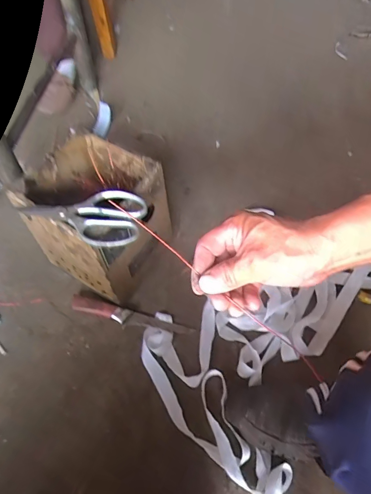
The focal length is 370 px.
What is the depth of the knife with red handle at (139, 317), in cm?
72.0
